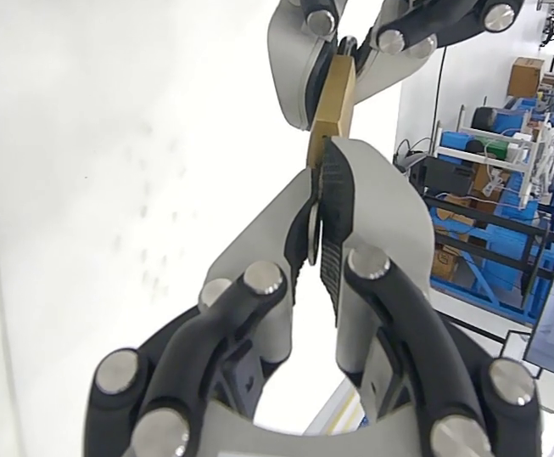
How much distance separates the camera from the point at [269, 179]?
0.343 meters
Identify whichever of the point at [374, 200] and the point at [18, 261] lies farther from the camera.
The point at [18, 261]
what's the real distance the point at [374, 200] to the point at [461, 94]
3.896 meters
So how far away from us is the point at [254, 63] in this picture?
0.280 meters
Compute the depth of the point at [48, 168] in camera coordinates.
0.203 meters
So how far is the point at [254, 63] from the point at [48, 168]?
0.155 meters
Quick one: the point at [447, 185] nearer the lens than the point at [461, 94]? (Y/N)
Y
